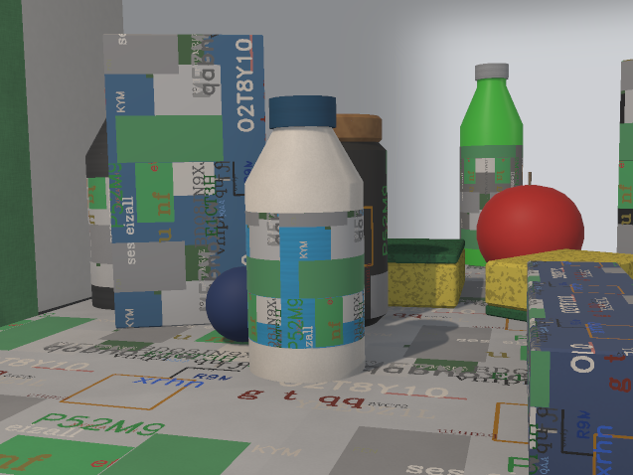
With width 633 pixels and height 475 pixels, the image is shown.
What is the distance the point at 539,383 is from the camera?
0.199 metres

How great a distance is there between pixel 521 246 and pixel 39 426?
378 mm

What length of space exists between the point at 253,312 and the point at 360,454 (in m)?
0.103

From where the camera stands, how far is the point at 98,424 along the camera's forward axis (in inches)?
10.18

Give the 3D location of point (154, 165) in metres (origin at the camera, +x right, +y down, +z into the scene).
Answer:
(-0.093, -0.041, 0.411)

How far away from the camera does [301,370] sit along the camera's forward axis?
305mm

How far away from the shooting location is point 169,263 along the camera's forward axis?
417 mm

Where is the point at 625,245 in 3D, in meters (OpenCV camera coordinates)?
(0.216, 0.006, 0.504)

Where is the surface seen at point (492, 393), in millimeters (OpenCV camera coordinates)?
(71, 62, 289)

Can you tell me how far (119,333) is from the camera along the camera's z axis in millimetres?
405

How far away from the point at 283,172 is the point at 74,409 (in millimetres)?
126

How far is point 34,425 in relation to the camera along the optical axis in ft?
0.848

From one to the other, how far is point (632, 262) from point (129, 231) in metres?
0.300

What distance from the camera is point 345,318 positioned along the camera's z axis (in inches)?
12.16

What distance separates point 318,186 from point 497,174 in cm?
38.1

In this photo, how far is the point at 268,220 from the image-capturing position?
303 mm

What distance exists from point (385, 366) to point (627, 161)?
10.73 inches

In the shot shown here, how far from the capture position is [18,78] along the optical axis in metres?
0.862
